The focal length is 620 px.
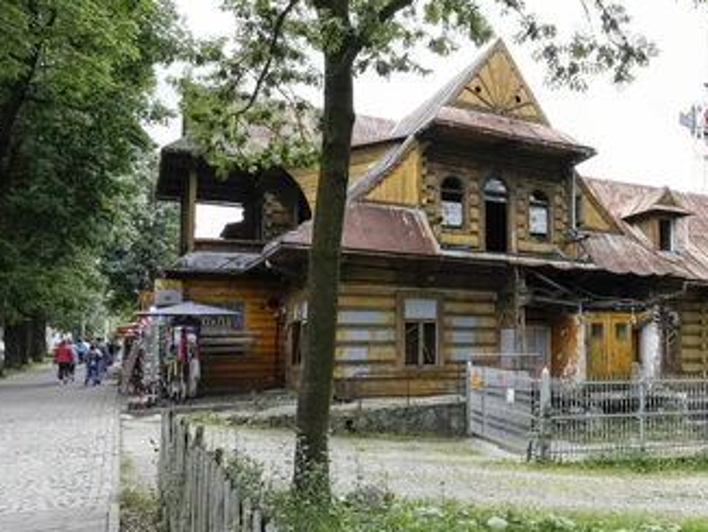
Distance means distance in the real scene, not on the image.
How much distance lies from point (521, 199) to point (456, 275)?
3.22 m

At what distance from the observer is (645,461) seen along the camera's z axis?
11.4 metres

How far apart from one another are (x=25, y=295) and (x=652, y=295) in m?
22.7

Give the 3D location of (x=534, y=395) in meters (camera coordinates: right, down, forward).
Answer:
(3.87, 2.77, 12.68)

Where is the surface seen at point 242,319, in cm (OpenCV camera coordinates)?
(-342, 177, 2094)

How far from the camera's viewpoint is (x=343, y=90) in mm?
6062

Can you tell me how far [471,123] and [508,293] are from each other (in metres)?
4.99

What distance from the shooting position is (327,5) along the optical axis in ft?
20.2

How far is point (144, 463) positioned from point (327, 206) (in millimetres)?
6322

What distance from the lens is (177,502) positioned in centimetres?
539

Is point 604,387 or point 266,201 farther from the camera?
point 266,201

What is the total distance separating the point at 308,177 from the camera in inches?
775

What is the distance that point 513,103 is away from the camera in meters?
19.7

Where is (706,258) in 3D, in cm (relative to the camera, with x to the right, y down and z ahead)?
(1376, -34, 2240)

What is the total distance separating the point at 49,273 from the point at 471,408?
57.4 feet

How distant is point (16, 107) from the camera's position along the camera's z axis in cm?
2411

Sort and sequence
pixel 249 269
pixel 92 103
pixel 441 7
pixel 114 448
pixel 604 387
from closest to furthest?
1. pixel 441 7
2. pixel 114 448
3. pixel 604 387
4. pixel 249 269
5. pixel 92 103

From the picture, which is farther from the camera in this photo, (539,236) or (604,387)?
(539,236)

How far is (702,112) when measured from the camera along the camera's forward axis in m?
58.7

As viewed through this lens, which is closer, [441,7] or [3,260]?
[441,7]

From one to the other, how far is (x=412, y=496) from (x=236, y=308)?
13649 millimetres

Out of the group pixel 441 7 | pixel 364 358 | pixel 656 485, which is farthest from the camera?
pixel 364 358

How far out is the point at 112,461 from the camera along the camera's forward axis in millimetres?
10246
